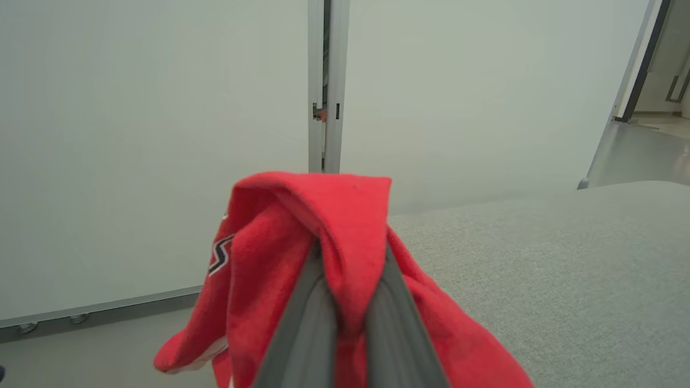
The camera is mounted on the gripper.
Find the distance between pixel (19, 369) and the camera. Give it in millimetres. Tell me briefly. -> About 591 millimeters.
How far is pixel (635, 241) from me, looking through this camera (millimetres)? Tell me briefly. -> 461 millimeters from the camera.
Estimate the true distance between pixel (19, 369) and pixel (684, 363). Give it in millimetres. Tell me briefly. -> roughly 1037 millimeters
Can you tell how far pixel (400, 105) is from the camera (millimetres)? Tell me briefly. -> Close to 736 millimeters.
What's the camera depth reading for pixel (210, 135) (millimetres)? Tell me briefly. -> About 615 millimeters from the camera.
